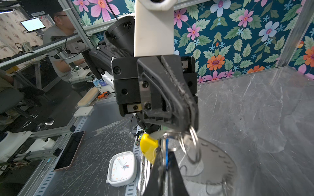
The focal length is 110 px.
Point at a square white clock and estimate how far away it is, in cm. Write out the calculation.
Position in the image: (122, 168)
Edges: (108, 166), (136, 171)
Apparent span = √((136 - 108)² + (171 - 166)²) = 28 px
True span ≈ 10.2 cm
Depth = focal length · true span / apparent span = 110 · 10.2 / 28 = 40.1 cm
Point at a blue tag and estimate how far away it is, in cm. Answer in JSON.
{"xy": [167, 155], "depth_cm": 7.7}
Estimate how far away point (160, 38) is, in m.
0.124
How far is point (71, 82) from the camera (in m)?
1.097
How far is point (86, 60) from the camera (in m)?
0.353
